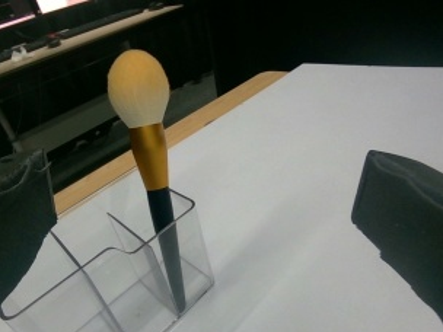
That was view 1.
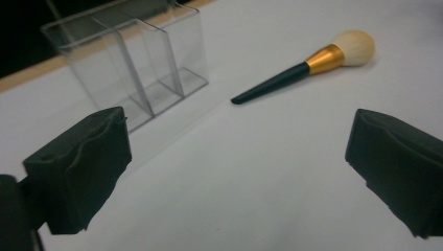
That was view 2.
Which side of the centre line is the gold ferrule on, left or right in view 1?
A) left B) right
A
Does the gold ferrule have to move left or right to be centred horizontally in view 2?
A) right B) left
B
